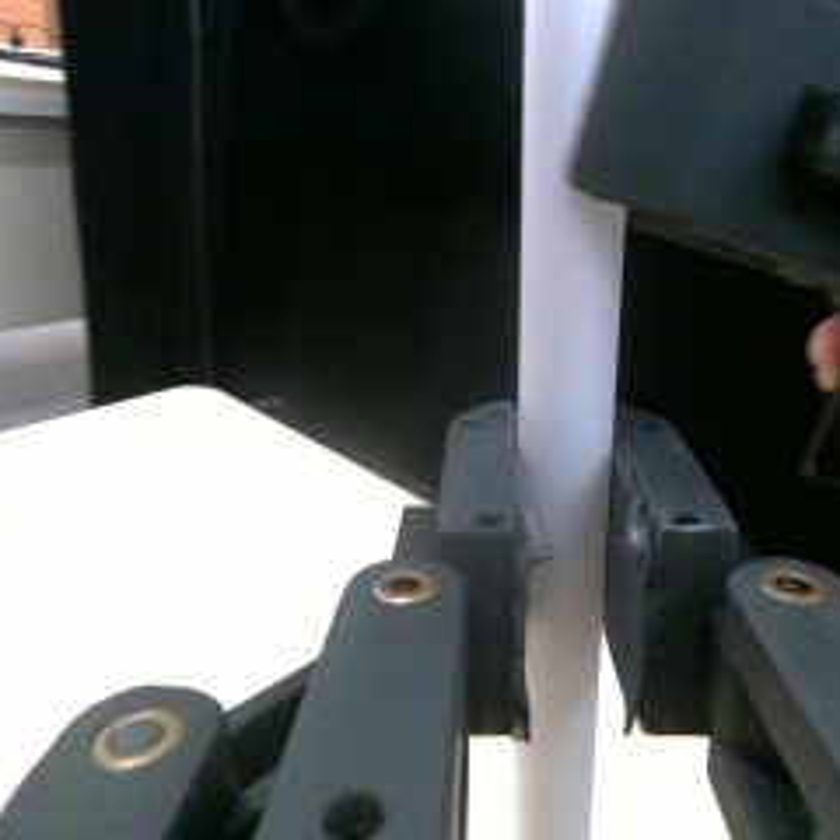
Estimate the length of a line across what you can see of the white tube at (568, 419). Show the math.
Physical span ≈ 1.1 cm
Endpoints: (518, 419), (609, 420)
Apparent span = √((609 − 518)² + (420 − 419)²) = 91 px
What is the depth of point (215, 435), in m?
0.527
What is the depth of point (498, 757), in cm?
33.0
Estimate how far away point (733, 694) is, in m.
0.074
